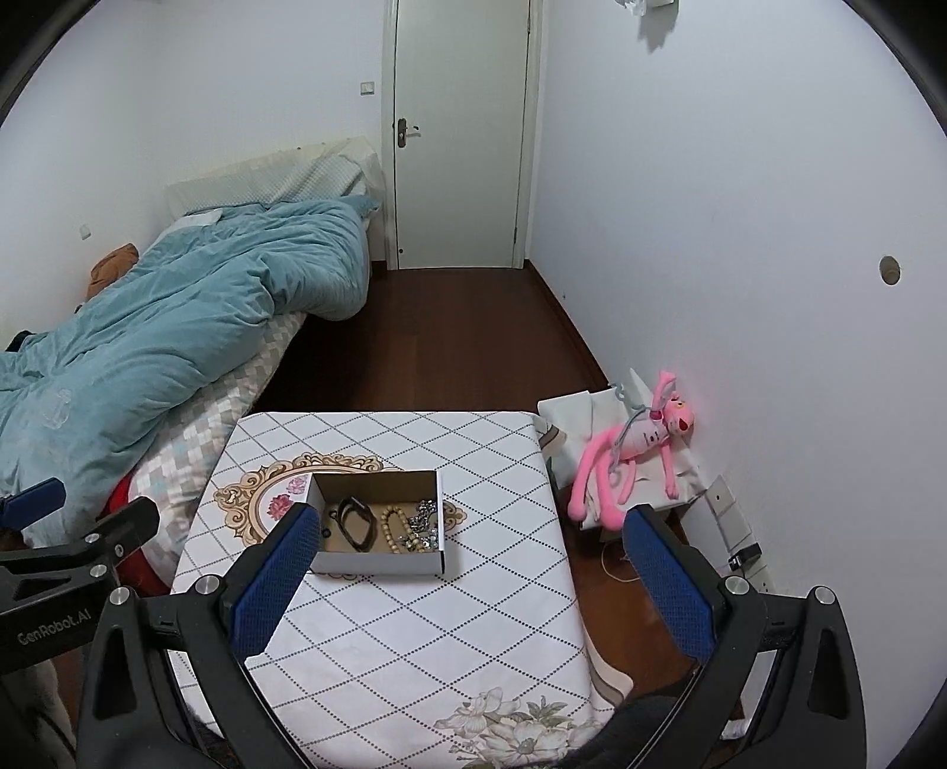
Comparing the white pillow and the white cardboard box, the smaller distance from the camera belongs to the white cardboard box.
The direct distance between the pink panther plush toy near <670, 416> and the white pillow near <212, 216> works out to 2495 mm.
